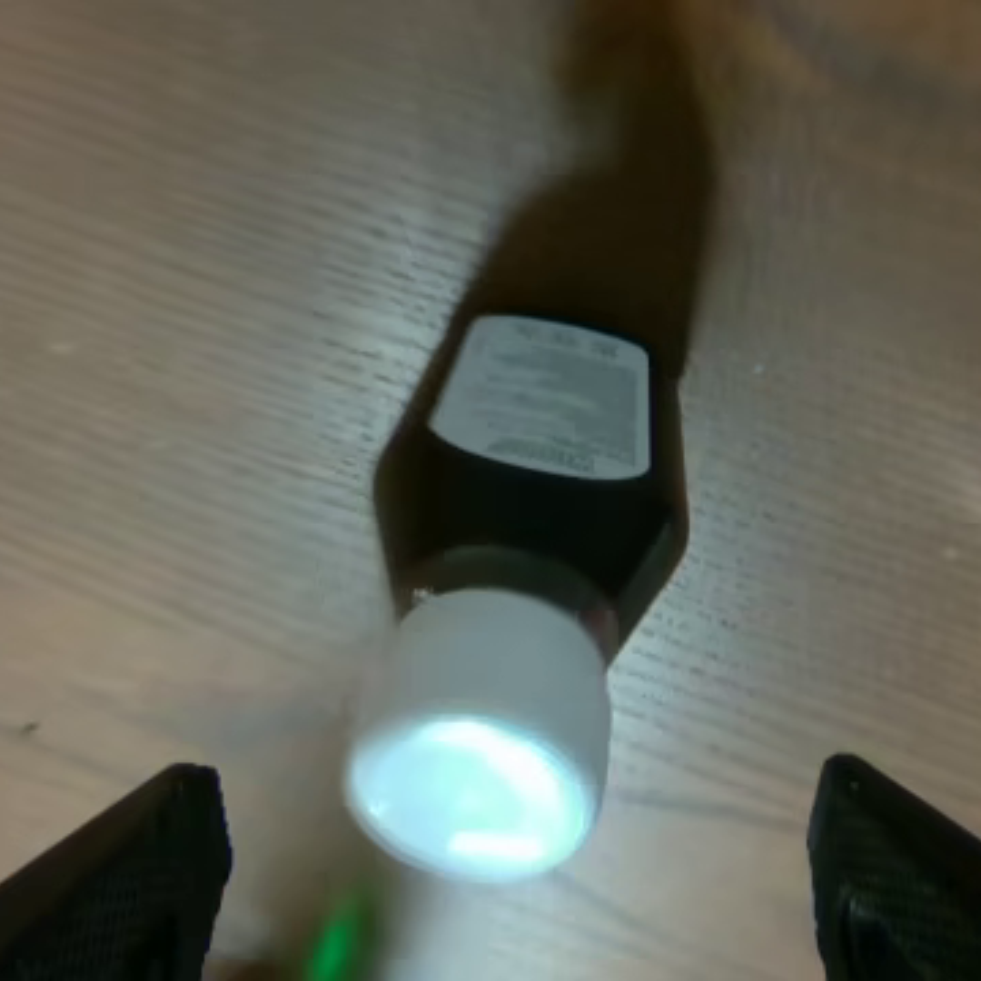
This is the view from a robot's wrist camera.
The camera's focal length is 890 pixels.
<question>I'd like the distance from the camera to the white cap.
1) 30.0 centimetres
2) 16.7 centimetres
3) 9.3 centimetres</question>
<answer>3</answer>
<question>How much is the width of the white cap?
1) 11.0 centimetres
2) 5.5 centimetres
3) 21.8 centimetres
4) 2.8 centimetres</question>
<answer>4</answer>
